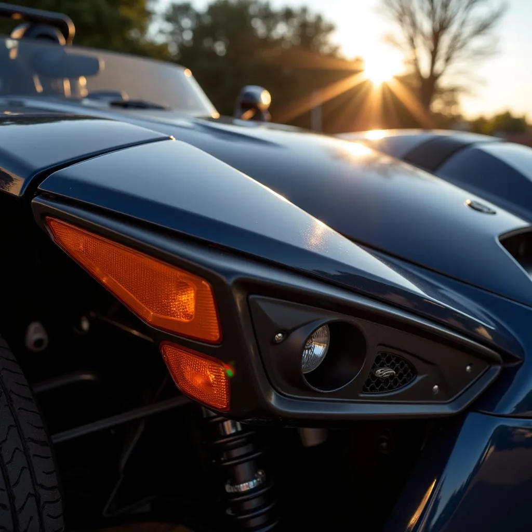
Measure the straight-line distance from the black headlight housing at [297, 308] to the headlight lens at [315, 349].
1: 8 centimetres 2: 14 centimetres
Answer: 1: 8 centimetres
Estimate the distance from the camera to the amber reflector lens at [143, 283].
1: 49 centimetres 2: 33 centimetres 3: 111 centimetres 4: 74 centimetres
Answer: 3: 111 centimetres
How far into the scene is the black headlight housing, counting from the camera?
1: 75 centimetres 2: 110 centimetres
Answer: 2: 110 centimetres
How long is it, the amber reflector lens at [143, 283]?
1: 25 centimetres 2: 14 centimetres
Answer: 1: 25 centimetres
